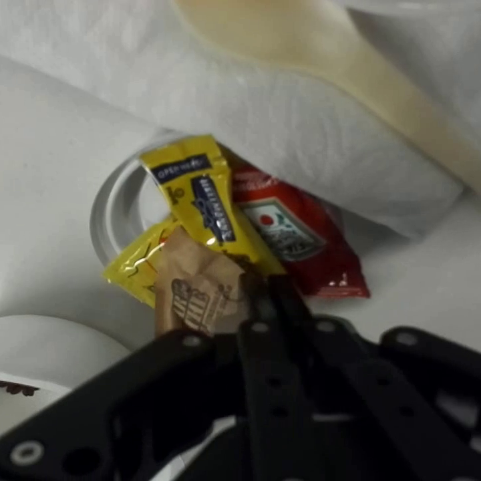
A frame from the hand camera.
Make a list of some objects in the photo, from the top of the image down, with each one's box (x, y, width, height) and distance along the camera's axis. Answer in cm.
yellow mustard packet: [140, 135, 145, 141], 16.1 cm
red ketchup packet: [232, 165, 138, 133], 16.7 cm
yellow mustard packet: [103, 215, 78, 92], 19.7 cm

